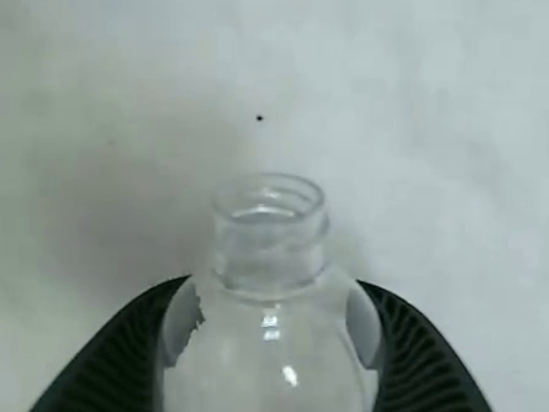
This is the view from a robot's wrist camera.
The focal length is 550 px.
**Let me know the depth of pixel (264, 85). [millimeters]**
109mm.

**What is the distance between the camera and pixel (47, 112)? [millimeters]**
114mm.

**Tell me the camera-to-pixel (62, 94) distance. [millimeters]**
112mm.

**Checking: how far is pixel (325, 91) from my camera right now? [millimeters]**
109mm.

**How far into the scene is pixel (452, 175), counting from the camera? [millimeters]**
115mm.

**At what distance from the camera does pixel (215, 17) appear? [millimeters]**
105mm.

